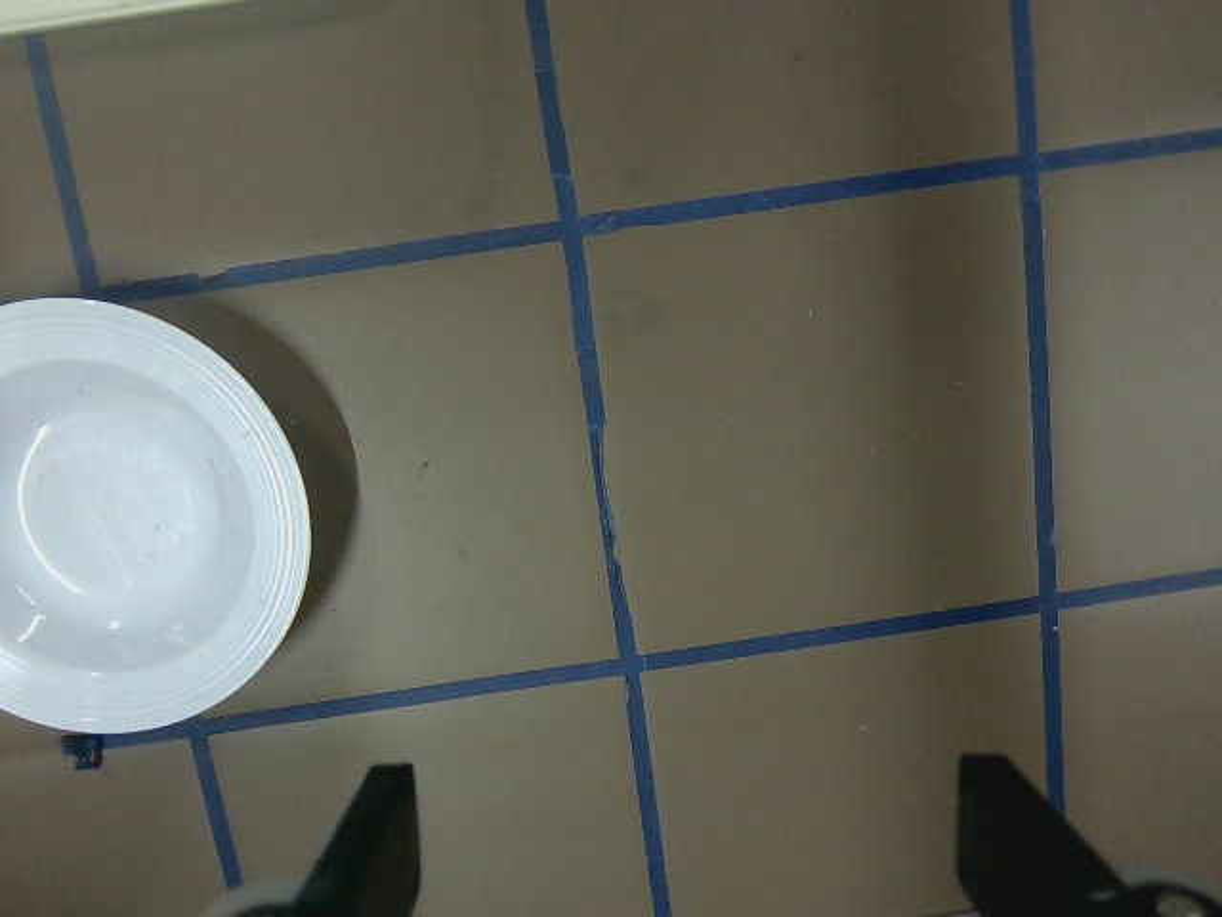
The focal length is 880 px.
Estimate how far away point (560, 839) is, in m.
0.52
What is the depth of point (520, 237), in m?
0.45
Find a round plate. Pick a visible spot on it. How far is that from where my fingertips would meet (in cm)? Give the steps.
Where the fingertips would meet: at (682, 784), depth ≈ 16.0 cm
Round plate: at (155, 514), depth ≈ 46.2 cm
Forward = object depth − fingertip depth = 46.2 − 16.0 = 30.2 cm
Right of the fingertips ≈ -25.5 cm
Down from the fingertips ≈ -2.7 cm
Total distance = √(forward² + right² + down²) = √(30.2² + (-25.5)² + (-2.7)²) = 39.6 cm
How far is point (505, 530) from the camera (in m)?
0.48
